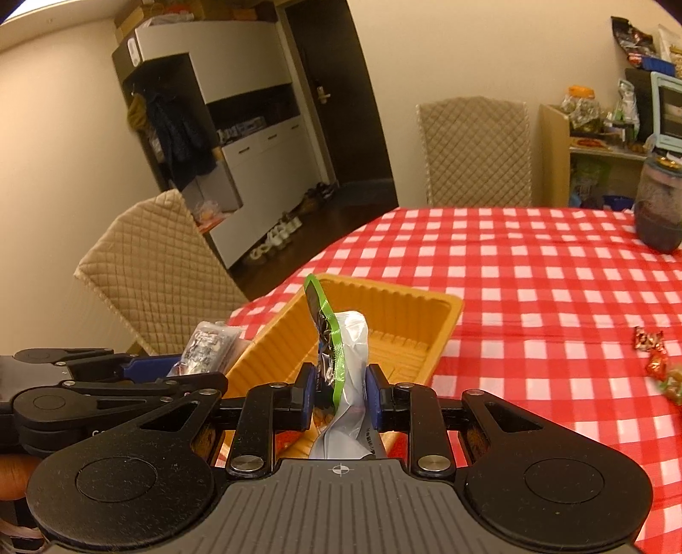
Q: distance camera the point at (182, 96)
(A) 3.8 meters (B) 1.8 meters
A: B
Q: Is the point at (352, 41) nearer to the point the photo was taken from than the point at (234, 343)?
(A) Yes (B) No
A: B
Q: How much distance separates the camera from the point at (252, 287)?
(A) 1.4 meters (B) 2.1 meters
A: B
